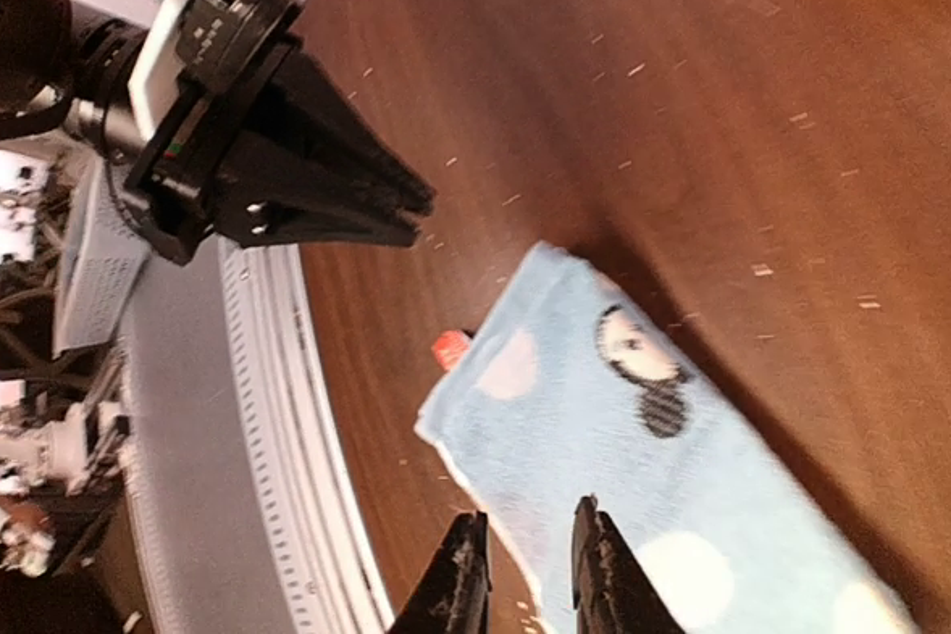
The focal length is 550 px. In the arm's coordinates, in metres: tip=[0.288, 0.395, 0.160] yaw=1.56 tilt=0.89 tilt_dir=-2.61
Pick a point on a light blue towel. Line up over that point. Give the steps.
Light blue towel: pixel (570, 400)
Where the gripper would land: (709, 466)
Offset right in the image ≈ -0.058 m
Offset up in the image ≈ 0.030 m
Image right, in the arm's axes = (cos(yaw), sin(yaw)) = (cos(1.56), sin(1.56)) = (0.011, 1.000)
Image up, in the arm's axes = (-sin(yaw), cos(yaw)) = (-1.000, 0.011)
Move = offset right × image right + offset up × image up = -0.058 × (0.011, 1.000) + 0.030 × (-1.000, 0.011) = (-0.031, -0.058) m
New position = tip + move = (0.288, 0.395) + (-0.031, -0.058) = (0.257, 0.337) m
Length of the move = √((-0.031)² + (-0.058)²) = 0.066 m
Already lined up (within 0.02 m)? 0.066 ≥ 0.02, so no
